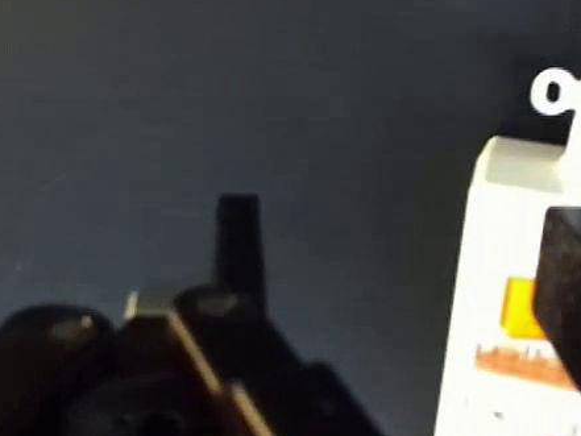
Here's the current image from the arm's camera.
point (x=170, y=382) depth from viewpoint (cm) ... 11.8
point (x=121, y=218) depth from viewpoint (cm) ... 37.9
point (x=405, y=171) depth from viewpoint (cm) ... 33.1
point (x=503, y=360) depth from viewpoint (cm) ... 31.6
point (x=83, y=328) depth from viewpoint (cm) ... 11.7
